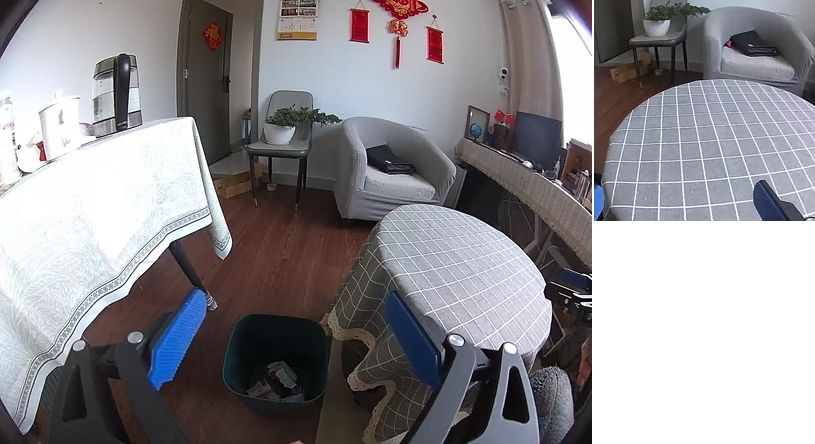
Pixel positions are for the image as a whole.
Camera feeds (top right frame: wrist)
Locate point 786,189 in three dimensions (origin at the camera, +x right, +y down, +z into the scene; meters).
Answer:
(0.122, 0.111, 0.248)

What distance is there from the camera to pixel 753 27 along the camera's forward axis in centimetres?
147.1

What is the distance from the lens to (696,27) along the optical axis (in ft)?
5.492

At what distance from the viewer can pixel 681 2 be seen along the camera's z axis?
1.509 m

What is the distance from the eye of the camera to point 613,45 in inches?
96.18

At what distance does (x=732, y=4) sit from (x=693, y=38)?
0.484 metres

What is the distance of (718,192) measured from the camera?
0.245 metres

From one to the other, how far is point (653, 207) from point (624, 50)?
2.900m

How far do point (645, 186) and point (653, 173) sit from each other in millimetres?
26

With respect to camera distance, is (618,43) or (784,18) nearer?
(784,18)

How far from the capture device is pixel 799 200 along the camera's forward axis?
231mm

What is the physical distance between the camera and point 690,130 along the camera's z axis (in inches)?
13.88

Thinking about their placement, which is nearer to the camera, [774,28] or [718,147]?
[718,147]

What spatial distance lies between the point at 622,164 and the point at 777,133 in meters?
0.282

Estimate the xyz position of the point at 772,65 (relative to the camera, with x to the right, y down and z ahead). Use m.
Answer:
(0.427, -0.286, 1.151)

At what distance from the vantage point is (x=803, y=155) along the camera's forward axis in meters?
0.305

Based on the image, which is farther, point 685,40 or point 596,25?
point 596,25

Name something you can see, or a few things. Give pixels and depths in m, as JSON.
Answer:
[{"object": "round table", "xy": [728, 152], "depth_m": 0.310}]
